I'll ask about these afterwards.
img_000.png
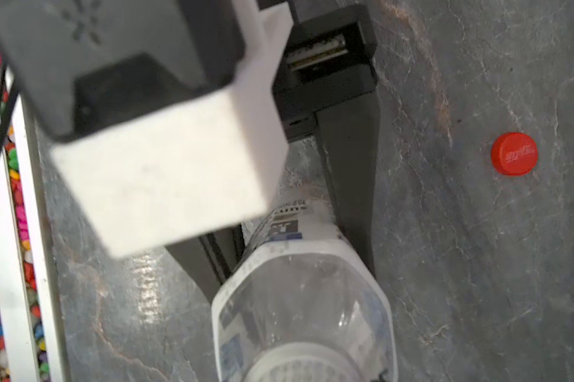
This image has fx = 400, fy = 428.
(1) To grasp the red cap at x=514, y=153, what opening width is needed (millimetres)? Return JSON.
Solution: {"estimate_mm": 32}
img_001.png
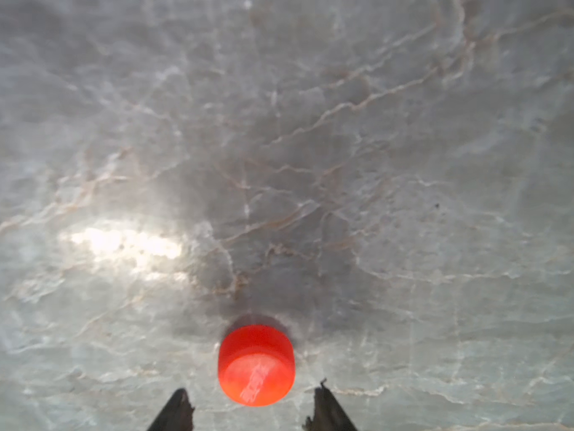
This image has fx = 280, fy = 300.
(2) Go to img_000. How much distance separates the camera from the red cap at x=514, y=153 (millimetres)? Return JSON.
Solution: {"estimate_mm": 283}
